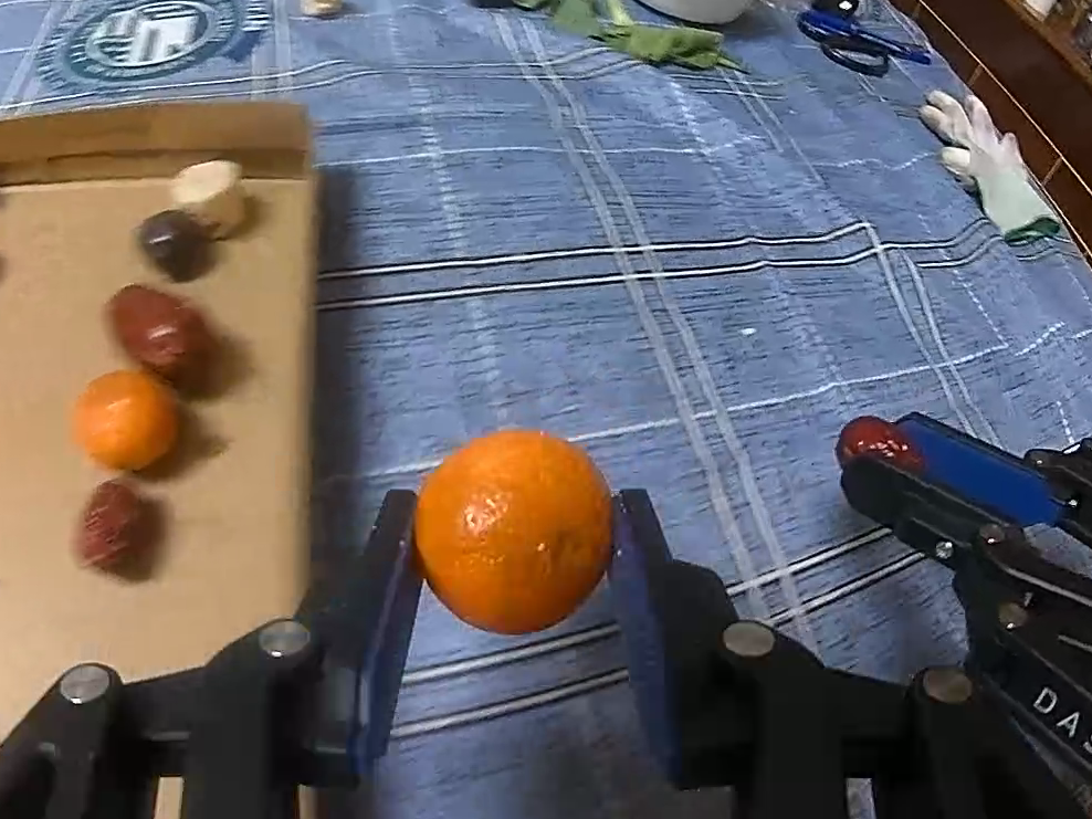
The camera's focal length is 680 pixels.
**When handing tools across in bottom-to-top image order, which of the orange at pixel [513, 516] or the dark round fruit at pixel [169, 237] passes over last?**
the dark round fruit

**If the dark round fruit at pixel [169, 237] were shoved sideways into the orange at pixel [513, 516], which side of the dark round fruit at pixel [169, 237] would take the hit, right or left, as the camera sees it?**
right

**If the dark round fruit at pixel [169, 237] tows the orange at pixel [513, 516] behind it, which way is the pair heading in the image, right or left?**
left

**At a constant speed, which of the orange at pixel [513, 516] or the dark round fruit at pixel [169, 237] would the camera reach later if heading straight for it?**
the dark round fruit

